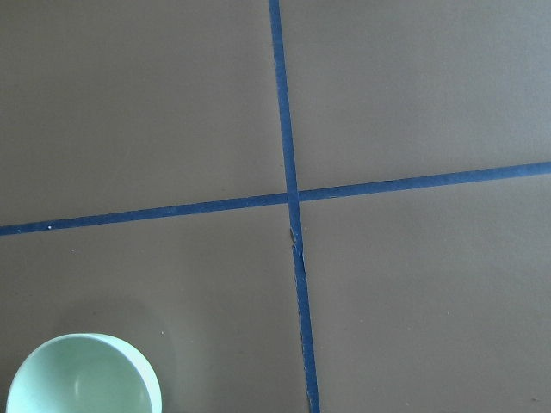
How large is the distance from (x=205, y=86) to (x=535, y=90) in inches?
11.95

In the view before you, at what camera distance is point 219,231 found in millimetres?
383

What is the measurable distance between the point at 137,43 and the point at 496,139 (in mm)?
360

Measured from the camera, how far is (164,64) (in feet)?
1.323

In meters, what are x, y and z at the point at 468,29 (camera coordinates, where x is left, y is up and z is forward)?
(-0.176, 0.161, 0.363)

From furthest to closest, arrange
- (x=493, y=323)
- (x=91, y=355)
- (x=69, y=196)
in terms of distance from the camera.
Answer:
(x=69, y=196)
(x=91, y=355)
(x=493, y=323)

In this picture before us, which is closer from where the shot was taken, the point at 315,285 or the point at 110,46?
the point at 315,285

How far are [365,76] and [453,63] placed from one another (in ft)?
0.260

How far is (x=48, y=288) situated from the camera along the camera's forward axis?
1.327 ft

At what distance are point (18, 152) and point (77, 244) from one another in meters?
0.120

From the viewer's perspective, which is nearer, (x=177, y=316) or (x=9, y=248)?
(x=177, y=316)

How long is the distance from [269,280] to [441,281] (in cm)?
15.3

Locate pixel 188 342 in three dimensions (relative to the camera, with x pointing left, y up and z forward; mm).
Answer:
(84, -131, 380)

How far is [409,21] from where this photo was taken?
0.371 meters

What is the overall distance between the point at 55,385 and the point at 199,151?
257mm

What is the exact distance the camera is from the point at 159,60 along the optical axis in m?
0.404

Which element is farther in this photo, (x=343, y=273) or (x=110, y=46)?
(x=110, y=46)

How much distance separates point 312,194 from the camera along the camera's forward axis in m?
0.373

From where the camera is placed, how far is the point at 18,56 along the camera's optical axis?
1.405 ft

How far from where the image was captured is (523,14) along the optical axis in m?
0.357

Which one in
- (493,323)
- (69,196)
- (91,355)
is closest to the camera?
(493,323)

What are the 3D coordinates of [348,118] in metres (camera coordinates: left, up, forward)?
(-0.067, 0.082, 0.373)

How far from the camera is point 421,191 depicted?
359 mm
